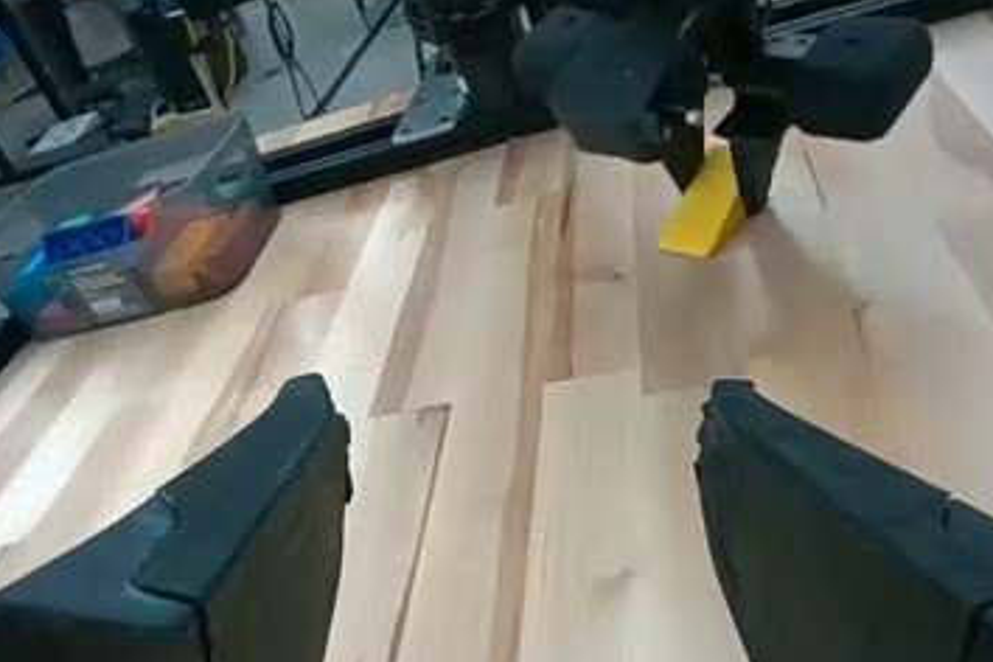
Query: From this vantage point, how far off is the yellow block at x=699, y=228?
Result: 45 centimeters.
Query: Is the yellow block at x=699, y=228 located on the left relative to the gripper in this image? Write 1 for yes and 0 for no.
Result: 0
